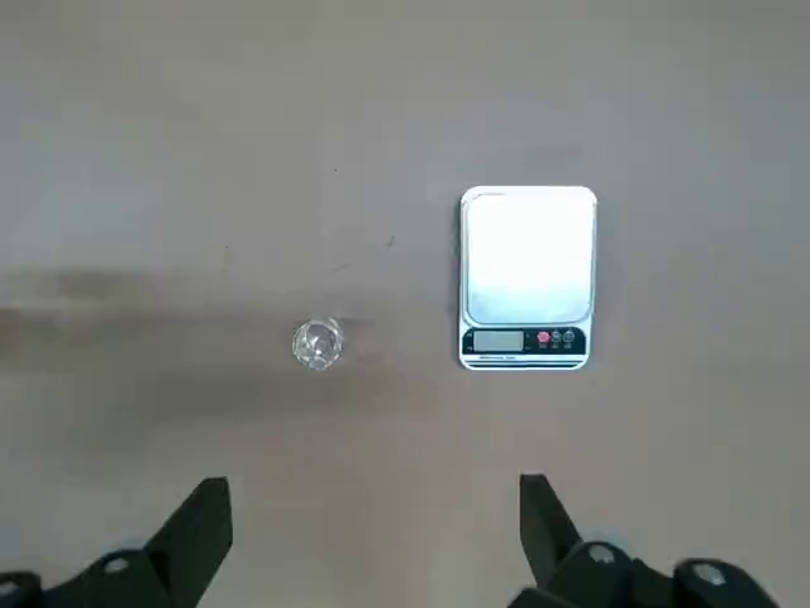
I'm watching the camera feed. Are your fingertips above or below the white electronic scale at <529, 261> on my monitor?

below

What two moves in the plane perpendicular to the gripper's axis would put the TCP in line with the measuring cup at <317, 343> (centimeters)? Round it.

left 10 / down 4

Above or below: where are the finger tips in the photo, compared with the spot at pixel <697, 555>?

above

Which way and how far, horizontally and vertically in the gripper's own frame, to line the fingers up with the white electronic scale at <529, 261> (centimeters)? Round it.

right 14 / up 6

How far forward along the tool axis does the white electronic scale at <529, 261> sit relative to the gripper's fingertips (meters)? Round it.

0.38

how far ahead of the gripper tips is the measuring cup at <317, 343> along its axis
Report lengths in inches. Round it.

16

